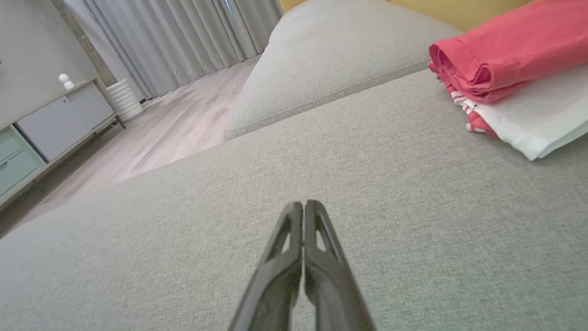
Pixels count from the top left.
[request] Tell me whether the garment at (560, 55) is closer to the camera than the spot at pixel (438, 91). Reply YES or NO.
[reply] YES
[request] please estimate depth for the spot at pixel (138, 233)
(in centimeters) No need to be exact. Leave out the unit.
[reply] 32
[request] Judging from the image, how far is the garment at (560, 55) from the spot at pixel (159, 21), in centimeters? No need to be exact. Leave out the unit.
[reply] 401
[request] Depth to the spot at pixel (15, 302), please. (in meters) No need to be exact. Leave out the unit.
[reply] 0.31
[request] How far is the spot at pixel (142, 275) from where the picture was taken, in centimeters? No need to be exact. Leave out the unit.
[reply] 26
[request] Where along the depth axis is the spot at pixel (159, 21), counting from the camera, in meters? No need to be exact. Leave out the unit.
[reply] 3.55
